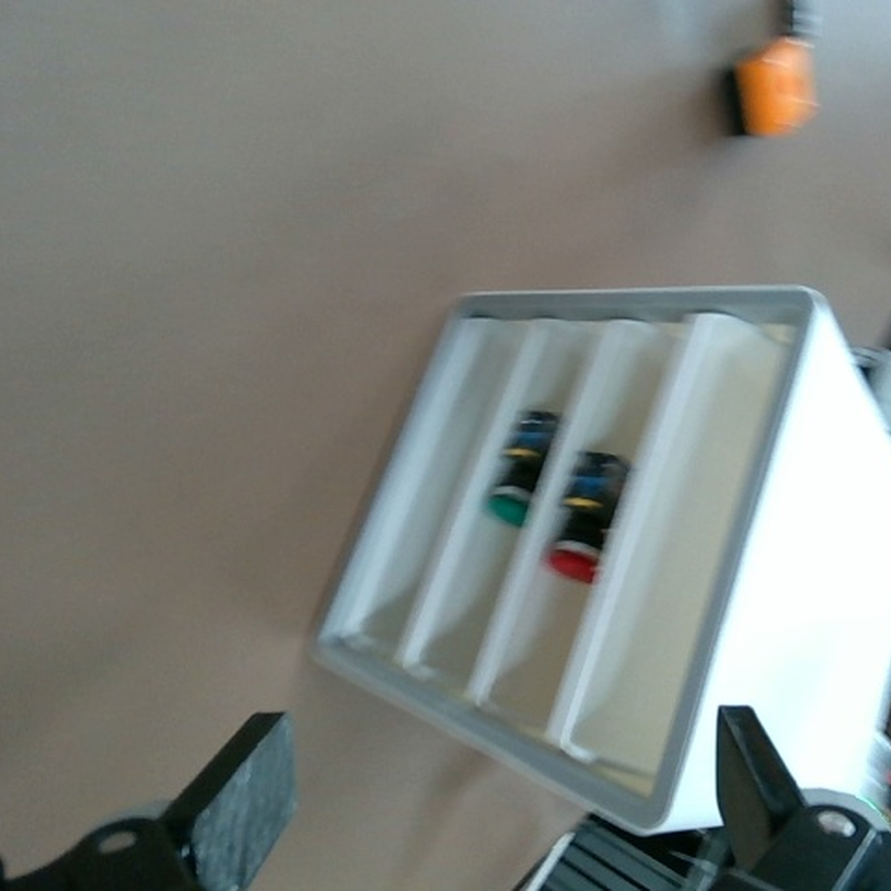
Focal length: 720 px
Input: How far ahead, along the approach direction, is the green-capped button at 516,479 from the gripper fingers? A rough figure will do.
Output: 13 in.
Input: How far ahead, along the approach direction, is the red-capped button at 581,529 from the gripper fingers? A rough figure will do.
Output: 11 in.
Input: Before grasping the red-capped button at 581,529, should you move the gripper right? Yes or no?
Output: Yes.
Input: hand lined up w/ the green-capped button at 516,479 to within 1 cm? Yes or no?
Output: No.
